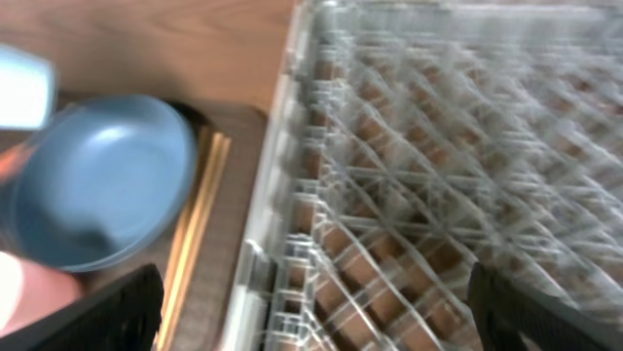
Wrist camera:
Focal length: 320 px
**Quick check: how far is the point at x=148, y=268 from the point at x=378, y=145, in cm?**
Approximately 30.0 cm

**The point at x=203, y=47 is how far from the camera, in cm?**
Approximately 45.2 cm

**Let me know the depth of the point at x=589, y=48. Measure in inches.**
Approximately 14.6 in

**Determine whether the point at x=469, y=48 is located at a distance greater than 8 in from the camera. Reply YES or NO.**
YES

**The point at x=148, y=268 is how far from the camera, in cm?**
Approximately 8.9 cm

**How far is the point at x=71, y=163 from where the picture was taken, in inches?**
Approximately 14.8 in

